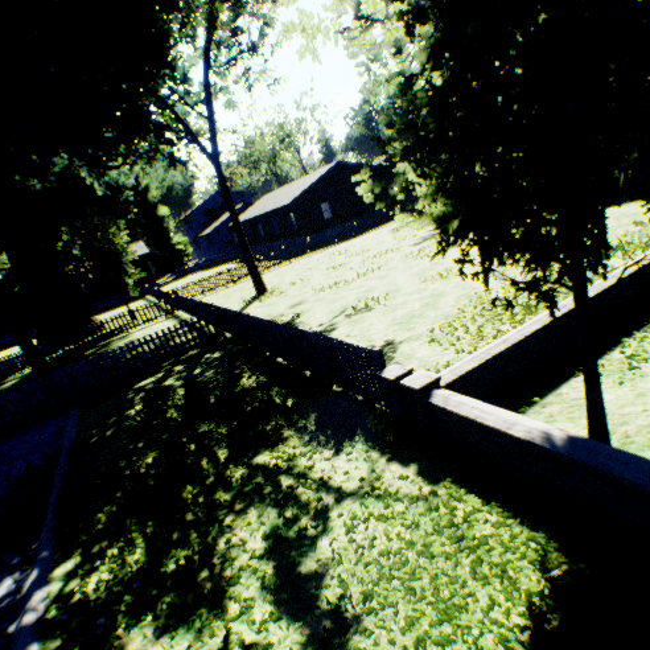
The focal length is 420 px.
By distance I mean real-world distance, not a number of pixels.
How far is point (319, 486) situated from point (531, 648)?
11.3 feet

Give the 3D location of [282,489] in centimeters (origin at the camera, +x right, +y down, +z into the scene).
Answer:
(-66, 253, 631)

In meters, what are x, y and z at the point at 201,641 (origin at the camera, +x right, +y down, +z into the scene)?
(-1.31, 3.36, 4.27)

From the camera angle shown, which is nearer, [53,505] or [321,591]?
[321,591]

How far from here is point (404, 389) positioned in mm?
6374

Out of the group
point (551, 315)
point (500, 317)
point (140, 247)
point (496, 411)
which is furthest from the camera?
point (140, 247)

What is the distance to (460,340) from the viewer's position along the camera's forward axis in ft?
31.5

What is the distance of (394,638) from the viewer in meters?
3.67

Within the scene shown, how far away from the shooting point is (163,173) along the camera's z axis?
226 ft

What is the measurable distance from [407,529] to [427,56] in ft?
16.4

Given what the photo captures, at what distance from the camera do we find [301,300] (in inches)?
766

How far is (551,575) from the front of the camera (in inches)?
147

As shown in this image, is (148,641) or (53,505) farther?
(53,505)

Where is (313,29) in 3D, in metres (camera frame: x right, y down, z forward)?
(-0.11, -2.82, 4.30)

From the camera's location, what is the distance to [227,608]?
455cm

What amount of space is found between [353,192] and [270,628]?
42.9 metres

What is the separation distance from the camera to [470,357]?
6702 millimetres

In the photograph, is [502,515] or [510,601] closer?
[510,601]

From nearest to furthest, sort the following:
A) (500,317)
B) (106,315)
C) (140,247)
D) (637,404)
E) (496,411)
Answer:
(496,411)
(637,404)
(500,317)
(106,315)
(140,247)

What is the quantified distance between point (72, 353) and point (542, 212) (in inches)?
1084

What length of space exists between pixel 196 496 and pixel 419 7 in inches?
276

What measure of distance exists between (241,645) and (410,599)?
176 centimetres

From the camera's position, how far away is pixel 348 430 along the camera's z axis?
735 centimetres
